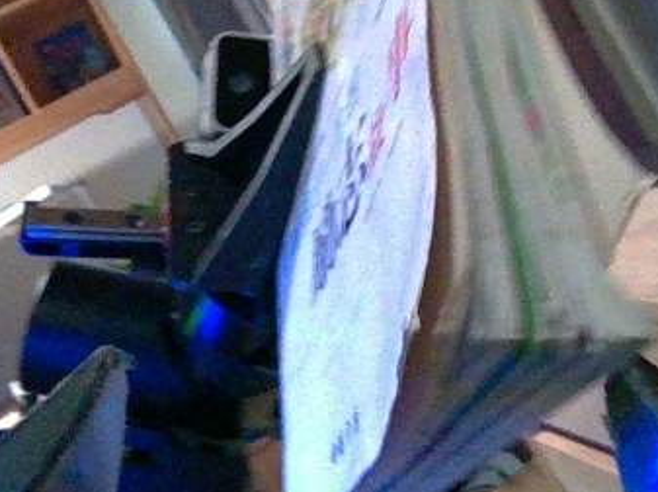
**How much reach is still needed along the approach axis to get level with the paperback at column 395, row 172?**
25 millimeters

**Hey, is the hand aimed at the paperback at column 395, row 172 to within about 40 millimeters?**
yes

